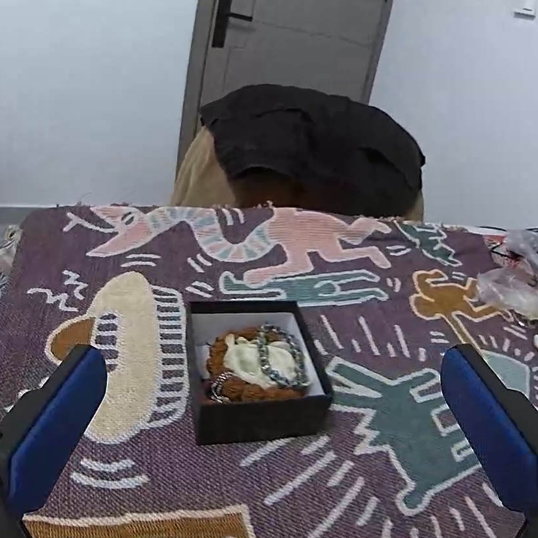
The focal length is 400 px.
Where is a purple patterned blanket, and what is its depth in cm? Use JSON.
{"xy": [374, 518], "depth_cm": 24.7}
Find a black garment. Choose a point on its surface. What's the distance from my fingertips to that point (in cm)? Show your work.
Where the fingertips would meet: at (270, 334), depth ~ 13.1 cm
Black garment: at (345, 151), depth ~ 81.5 cm
Ahead = object depth - fingertip depth = 81.5 - 13.1 = 68.4 cm
Right of the fingertips ~ 15.4 cm
Down from the fingertips ~ -19.8 cm
Straight-line distance = sqrt(ahead**2 + right**2 + down**2) = sqrt(68.4**2 + 15.4**2 + (-19.8)**2) = 72.9 cm
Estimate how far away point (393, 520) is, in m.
0.246
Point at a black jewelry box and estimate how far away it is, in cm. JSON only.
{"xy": [269, 419], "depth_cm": 28.5}
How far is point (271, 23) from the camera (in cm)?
160.0
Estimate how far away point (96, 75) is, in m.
1.514
